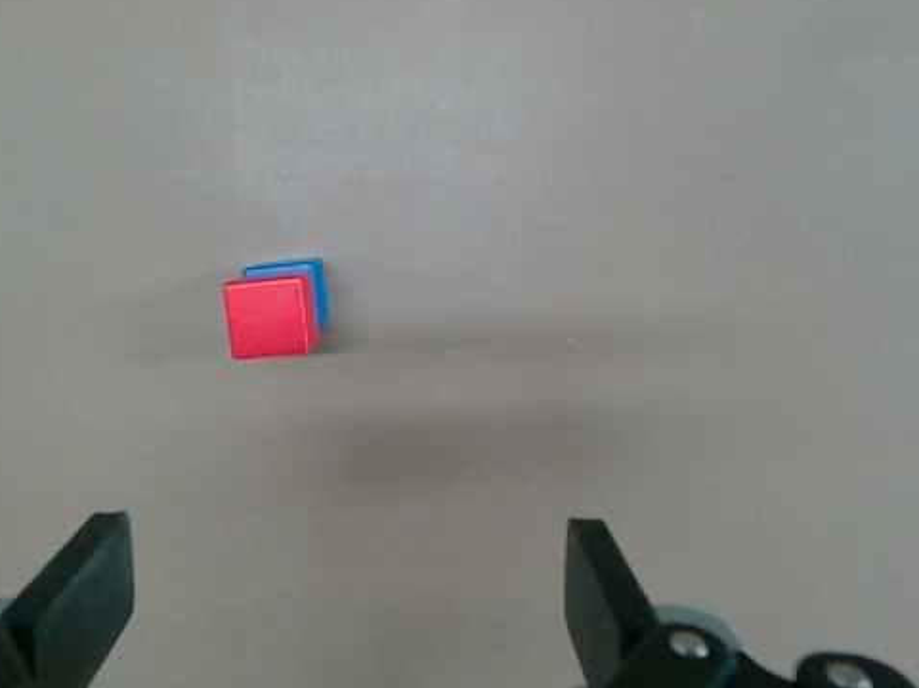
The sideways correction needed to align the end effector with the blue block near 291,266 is 6.4 cm to the left.
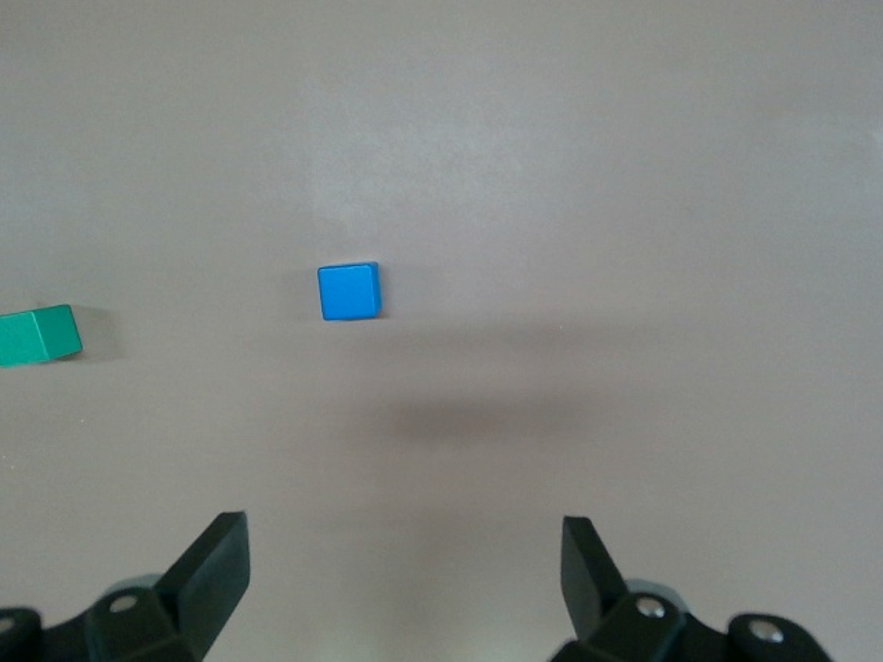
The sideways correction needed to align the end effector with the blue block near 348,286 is 7.5 cm to the left.
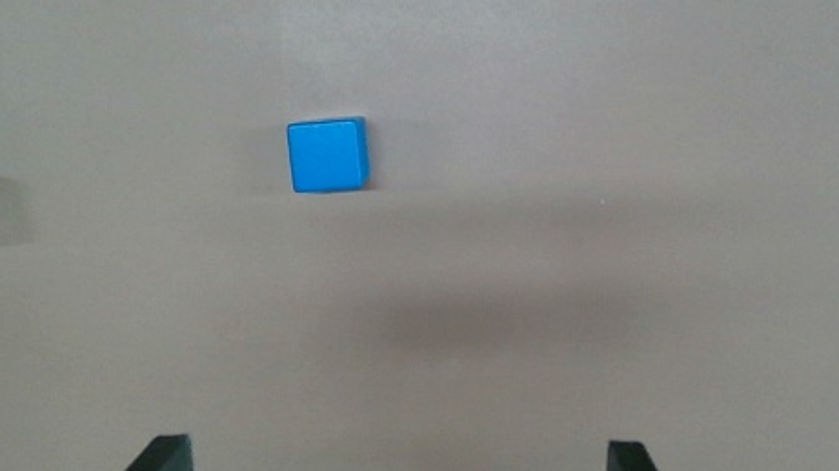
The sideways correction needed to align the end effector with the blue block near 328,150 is 7.4 cm to the left.
